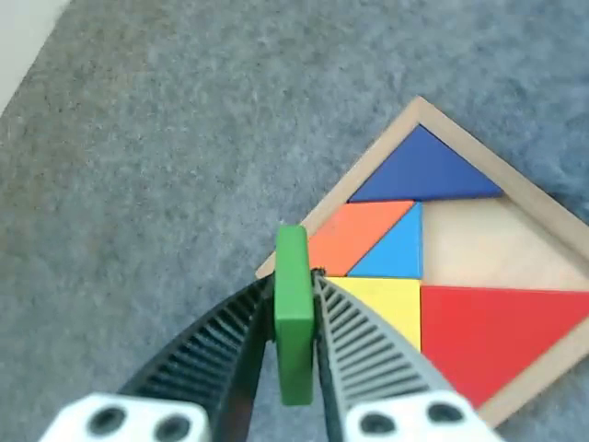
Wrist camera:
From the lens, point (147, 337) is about 26.6 centimetres away.
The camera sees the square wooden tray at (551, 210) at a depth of 16.8 centimetres.
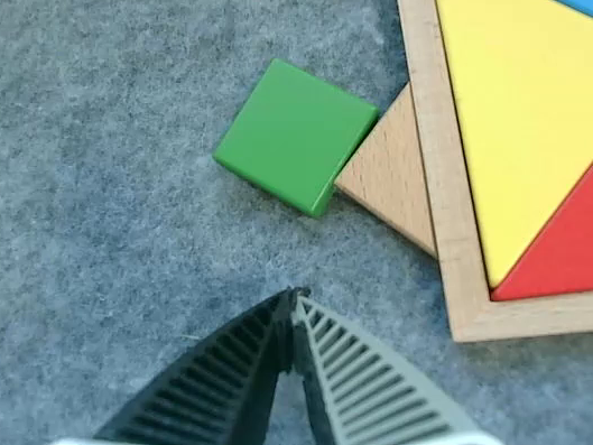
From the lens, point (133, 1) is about 18.5 centimetres away.
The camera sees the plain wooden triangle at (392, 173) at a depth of 13.7 centimetres.
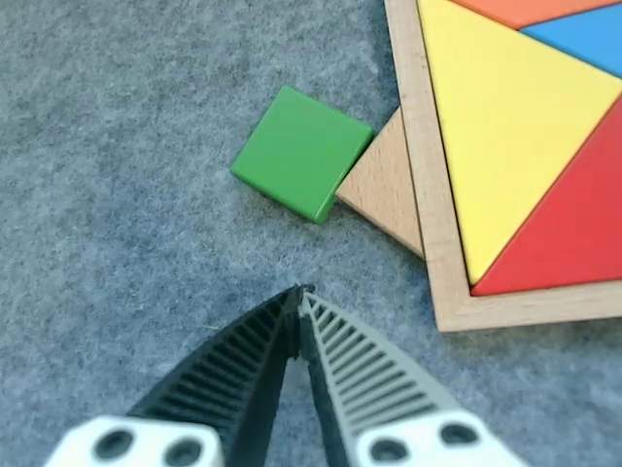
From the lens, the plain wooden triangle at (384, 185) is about 13.8 centimetres away.
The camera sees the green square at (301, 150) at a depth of 14.5 centimetres.
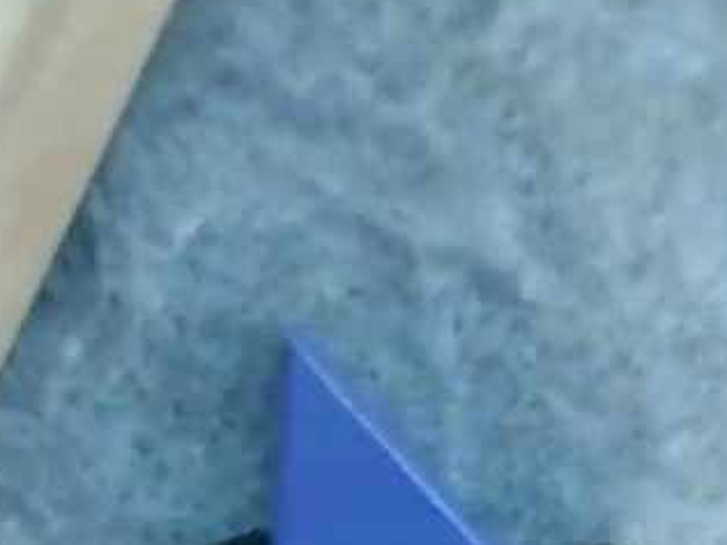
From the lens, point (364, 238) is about 12.0 centimetres away.
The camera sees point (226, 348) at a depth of 12.2 centimetres.
